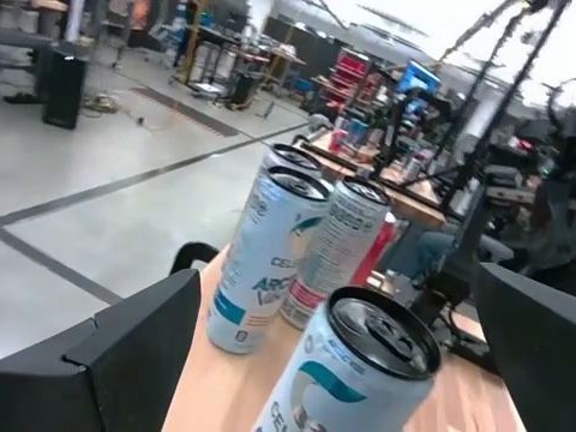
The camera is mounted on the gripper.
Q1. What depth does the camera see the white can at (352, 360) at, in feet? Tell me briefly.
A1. Close to 0.5 ft.

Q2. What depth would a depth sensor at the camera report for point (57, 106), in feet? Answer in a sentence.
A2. It's 9.8 ft away.

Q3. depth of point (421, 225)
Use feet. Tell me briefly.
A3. Approximately 5.7 ft.

